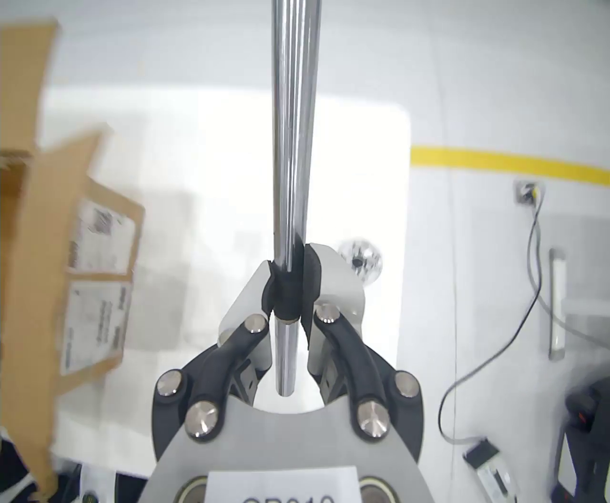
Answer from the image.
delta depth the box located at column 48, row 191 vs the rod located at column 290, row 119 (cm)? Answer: My estimate is 8.1cm.
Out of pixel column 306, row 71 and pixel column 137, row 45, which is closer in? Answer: I'd say pixel column 306, row 71.
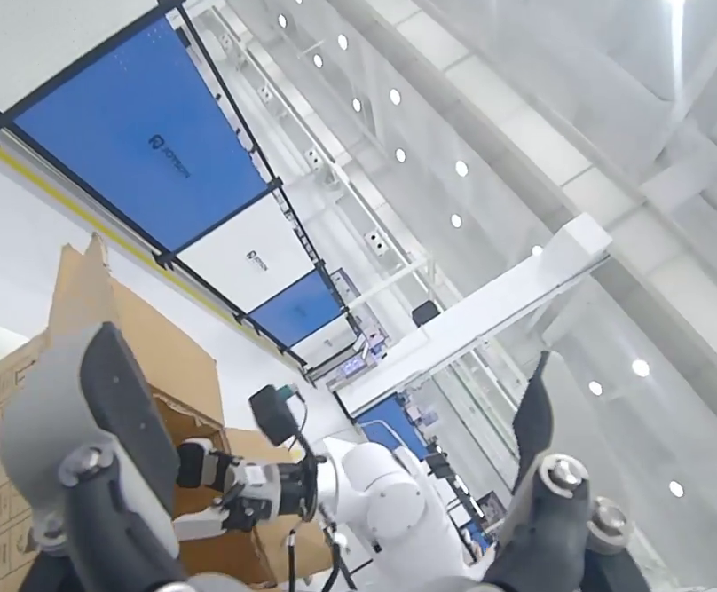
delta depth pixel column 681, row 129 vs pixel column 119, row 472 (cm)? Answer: My estimate is 578.9cm.
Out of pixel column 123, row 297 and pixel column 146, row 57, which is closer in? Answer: I'd say pixel column 123, row 297.
